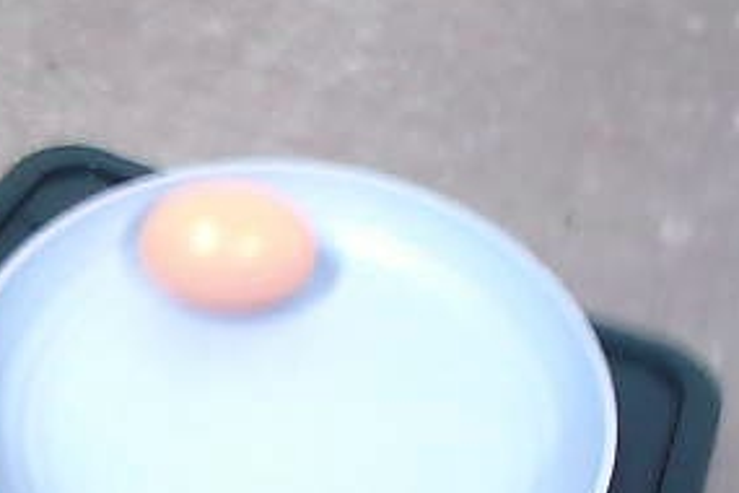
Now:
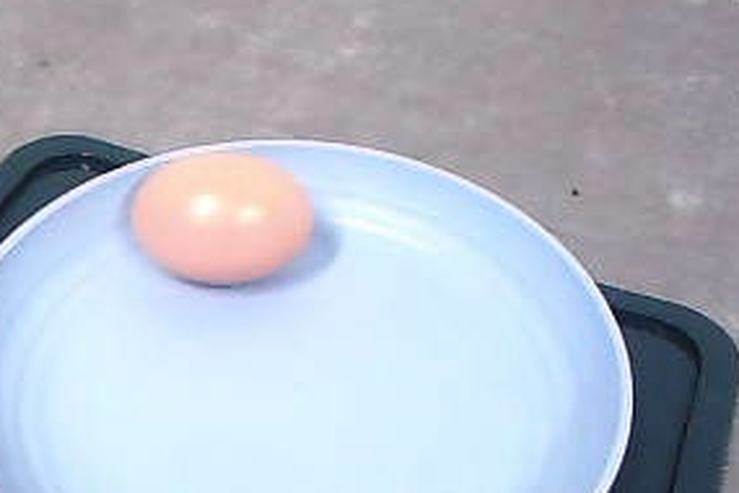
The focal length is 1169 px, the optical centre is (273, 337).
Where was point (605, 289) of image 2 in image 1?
[595, 324]
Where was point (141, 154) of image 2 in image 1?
[146, 168]
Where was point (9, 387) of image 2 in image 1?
[14, 403]
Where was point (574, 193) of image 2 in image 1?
[569, 220]
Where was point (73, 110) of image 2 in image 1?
[80, 116]
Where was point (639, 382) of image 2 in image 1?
[622, 421]
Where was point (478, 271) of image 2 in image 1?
[473, 300]
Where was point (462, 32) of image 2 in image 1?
[466, 49]
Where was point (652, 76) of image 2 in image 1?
[649, 102]
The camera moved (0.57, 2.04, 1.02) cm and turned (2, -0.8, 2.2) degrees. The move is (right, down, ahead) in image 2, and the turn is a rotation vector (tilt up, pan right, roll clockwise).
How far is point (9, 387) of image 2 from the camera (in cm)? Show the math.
Same point in image 1: (14, 403)
Lens distortion: small
With the camera's turn undone = (14, 403) rotated by (-2, 0.8, -2.2) degrees = (34, 453)
Disparity in y = 453 - 387 = 66 px
Pixels from centre = 453 - 337 = 116 px
Depth = (focal length × move down - pixels from centre × move ahead) / disparity = (1169 × 2.04 - 116 × 1.02) / 66 = (2384.76 - 118.32) / 66 = 2266.44 / 66 = 34.3 cm
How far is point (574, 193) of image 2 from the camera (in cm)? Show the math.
Same point in image 1: (569, 220)
Lens distortion: small
With the camera's turn undone = (569, 220) rotated by (-2, 0.8, -2.2) degrees = (582, 249)
Disparity in y = 249 - 193 = 56 px
Pixels from centre = 249 - 337 = -88 px
Depth = (focal length × move down - pixels from centre × move ahead) / disparity = (1169 × 2.04 - (-88) × 1.02) / 56 = (2384.76 - (-89.76)) / 56 = 2474.52 / 56 = 44.2 cm
